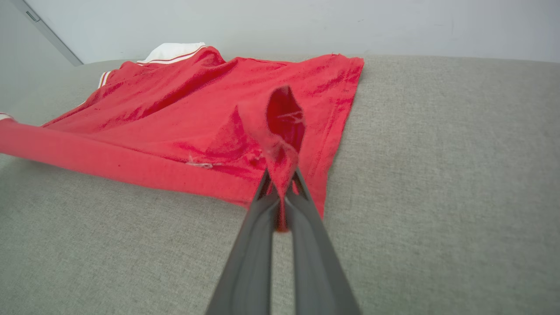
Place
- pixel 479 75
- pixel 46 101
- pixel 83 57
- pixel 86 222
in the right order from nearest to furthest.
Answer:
pixel 86 222, pixel 479 75, pixel 46 101, pixel 83 57

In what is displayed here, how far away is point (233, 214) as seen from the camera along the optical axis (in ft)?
0.554

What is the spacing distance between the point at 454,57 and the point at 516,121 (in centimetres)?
13.1

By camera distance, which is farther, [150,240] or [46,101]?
[46,101]

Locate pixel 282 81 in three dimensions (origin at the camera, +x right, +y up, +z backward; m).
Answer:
(0.005, 0.091, -0.268)

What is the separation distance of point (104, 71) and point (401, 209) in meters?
0.517

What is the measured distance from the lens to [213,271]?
0.481 ft

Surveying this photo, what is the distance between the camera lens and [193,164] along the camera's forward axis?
0.195 metres

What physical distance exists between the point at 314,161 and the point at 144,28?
2.209 feet

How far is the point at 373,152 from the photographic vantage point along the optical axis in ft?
0.614

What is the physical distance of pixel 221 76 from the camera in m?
0.312

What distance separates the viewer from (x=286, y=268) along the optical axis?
0.463 feet

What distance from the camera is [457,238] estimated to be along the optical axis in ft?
0.454

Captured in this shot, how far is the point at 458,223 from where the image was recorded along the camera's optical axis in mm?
144

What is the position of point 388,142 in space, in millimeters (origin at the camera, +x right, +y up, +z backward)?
(98, 10, -192)

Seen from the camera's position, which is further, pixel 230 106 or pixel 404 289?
pixel 230 106

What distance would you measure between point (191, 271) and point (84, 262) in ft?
0.320

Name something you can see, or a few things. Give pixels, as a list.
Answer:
- garment (131,166)
